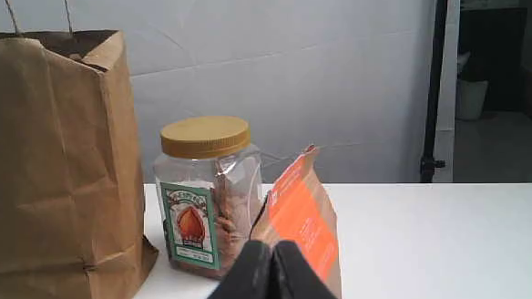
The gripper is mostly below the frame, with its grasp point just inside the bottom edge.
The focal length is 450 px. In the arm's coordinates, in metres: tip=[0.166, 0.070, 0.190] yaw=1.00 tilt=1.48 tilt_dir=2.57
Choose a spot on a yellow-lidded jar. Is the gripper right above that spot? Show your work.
Yellow-lidded jar: pixel (206, 197)
Where the gripper would land: below the picture
Error right in the picture: about -0.065 m
Error up in the picture: about 0.312 m
Picture right, in the arm's axes = (cos(yaw), sin(yaw)) = (cos(1.00), sin(1.00)) = (0.540, 0.841)
Picture up, in the arm's axes = (-sin(yaw), cos(yaw)) = (-0.841, 0.540)
Move = error right * picture right + error up * picture up = -0.065 * (0.540, 0.841) + 0.312 * (-0.841, 0.540) = (-0.297, 0.114) m
Target = tip + move = (0.166, 0.070) + (-0.297, 0.114) = (-0.131, 0.184) m
Length of the move = sqrt((-0.297)^2 + 0.114^2) = 0.318 m
Lined up (within 0.02 m)? 0.318 >= 0.02, so no
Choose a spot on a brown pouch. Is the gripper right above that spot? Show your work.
Brown pouch: pixel (303, 220)
Where the gripper would land: below the picture
Error right in the picture: about 0.026 m
Error up in the picture: about 0.184 m
Picture right, in the arm's axes = (cos(yaw), sin(yaw)) = (cos(1.00), sin(1.00)) = (0.540, 0.841)
Picture up, in the arm's axes = (-sin(yaw), cos(yaw)) = (-0.841, 0.540)
Move = error right * picture right + error up * picture up = 0.026 * (0.540, 0.841) + 0.184 * (-0.841, 0.540) = (-0.141, 0.121) m
Target = tip + move = (0.166, 0.070) + (-0.141, 0.121) = (0.025, 0.191) m
Length of the move = sqrt((-0.141)^2 + 0.121^2) = 0.186 m
Lined up (within 0.02 m)? 0.186 >= 0.02, so no
